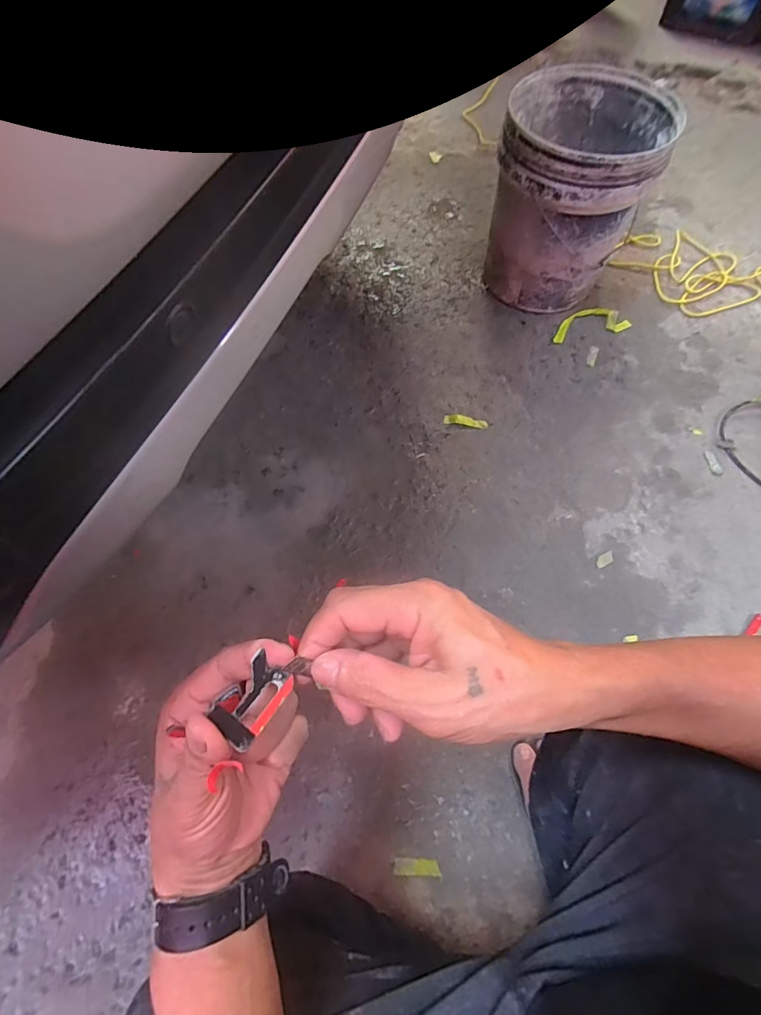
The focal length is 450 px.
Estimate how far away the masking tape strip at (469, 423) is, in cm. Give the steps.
Edges: (443, 418), (488, 425)
True span: about 8.9 cm
Apparent span = sqrt((488 - 443)^2 + (425 - 418)^2) = 46 px
Depth = focal length * true span / apparent span = 450 * 8.9 / 46 = 87.1 cm
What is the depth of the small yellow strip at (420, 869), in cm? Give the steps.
Edges: (392, 867), (440, 868)
True span: about 6.1 cm
Apparent span = sqrt((440 - 392)^2 + (868 - 867)^2) = 48 px
Depth = focal length * true span / apparent span = 450 * 6.1 / 48 = 57.2 cm
